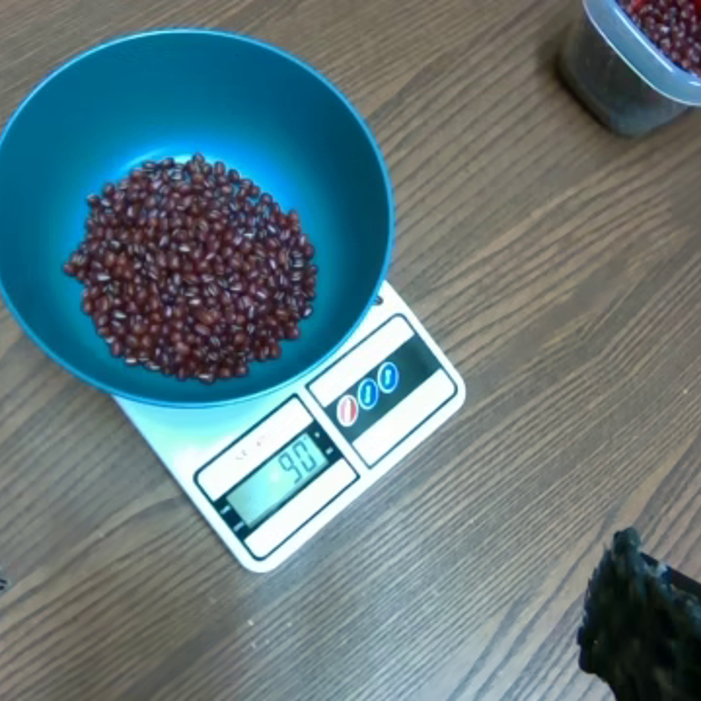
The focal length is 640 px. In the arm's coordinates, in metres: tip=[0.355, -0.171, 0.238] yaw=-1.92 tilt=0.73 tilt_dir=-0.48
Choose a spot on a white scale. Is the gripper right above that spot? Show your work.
White scale: at (279, 456)
Where the gripper would land: (245, 539)
Offset right in the picture ≈ 0.015 m
Offset up in the picture ≈ 0.041 m
Picture right, in the arm's axes = (cos(yaw), sin(yaw)) = (cos(-1.92), sin(-1.92)) = (-0.342, -0.940)
Picture up, in the arm's axes = (-sin(yaw), cos(yaw)) = (0.940, -0.342)
Move = offset right × picture right + offset up × picture up = 0.015 × (-0.342, -0.940) + 0.041 × (0.940, -0.342) = (0.033, -0.028) m
New position = tip + move = (0.355, -0.171) + (0.033, -0.028) = (0.388, -0.199) m
Distance to move = √(0.033² + (-0.028)²) = 0.043 m
Lined up (within 0.02 m)? 0.043 ≥ 0.02, so no
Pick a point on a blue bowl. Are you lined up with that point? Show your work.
Blue bowl: at (174, 94)
Where the gripper would land: (245, 539)
Offset right in the picture ≈ -0.043 m
Offset up in the picture ≈ 0.206 m
Picture right, in the arm's axes = (cos(yaw), sin(yaw)) = (cos(-1.92), sin(-1.92)) = (-0.342, -0.940)
Picture up, in the arm's axes = (-sin(yaw), cos(yaw)) = (0.940, -0.342)
Move = offset right × picture right + offset up × picture up = -0.043 × (-0.342, -0.940) + 0.206 × (0.940, -0.342) = (0.208, -0.030) m
New position = tip + move = (0.355, -0.171) + (0.208, -0.030) = (0.563, -0.201) m
Distance to move = √(0.208² + (-0.030)²) = 0.210 m
Lined up (within 0.02 m)? 0.210 ≥ 0.02, so no
